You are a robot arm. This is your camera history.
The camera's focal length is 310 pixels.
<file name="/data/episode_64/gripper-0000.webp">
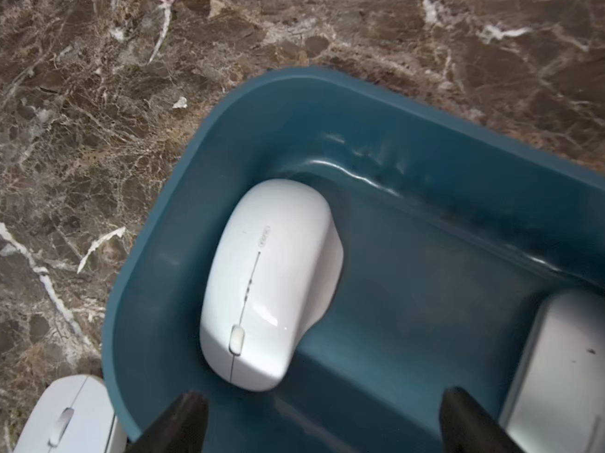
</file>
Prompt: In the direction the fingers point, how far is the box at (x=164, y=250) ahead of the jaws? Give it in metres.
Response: About 0.062 m, forward only.

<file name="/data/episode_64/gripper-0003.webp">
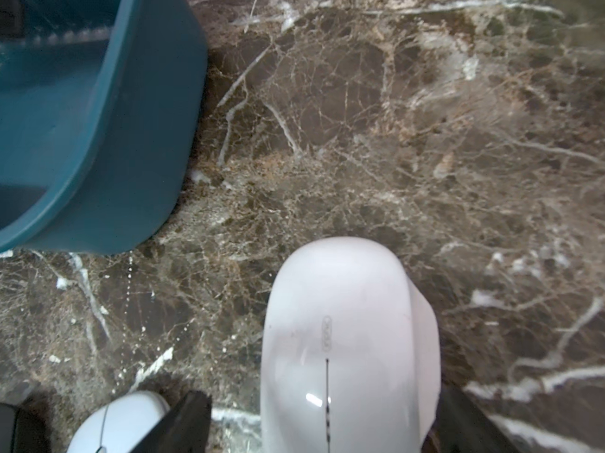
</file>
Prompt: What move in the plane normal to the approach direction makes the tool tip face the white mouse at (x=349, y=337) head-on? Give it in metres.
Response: Just 0.010 m right and 0.010 m up.

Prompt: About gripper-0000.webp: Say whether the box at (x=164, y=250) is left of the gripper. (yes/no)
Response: yes

